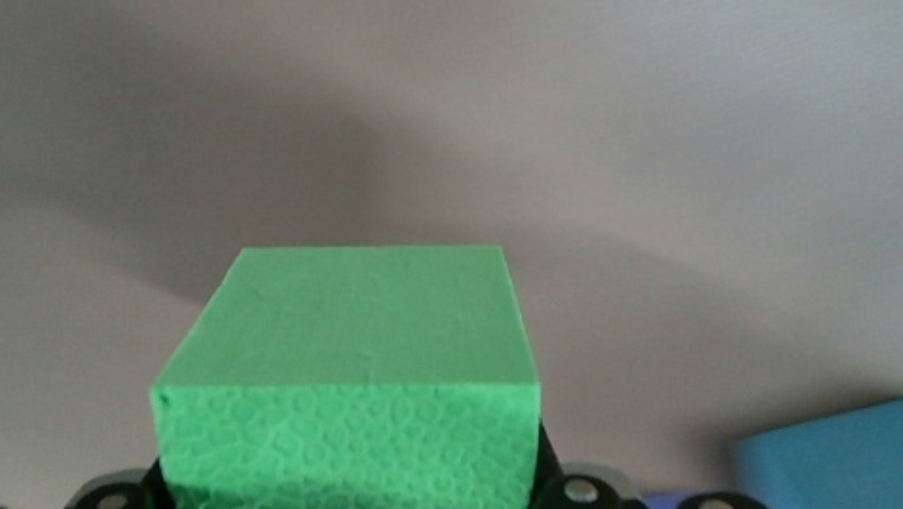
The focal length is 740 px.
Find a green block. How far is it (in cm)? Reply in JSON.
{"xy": [348, 397], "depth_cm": 10.8}
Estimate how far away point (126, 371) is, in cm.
25.2
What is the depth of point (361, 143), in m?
0.22
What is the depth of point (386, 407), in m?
0.11
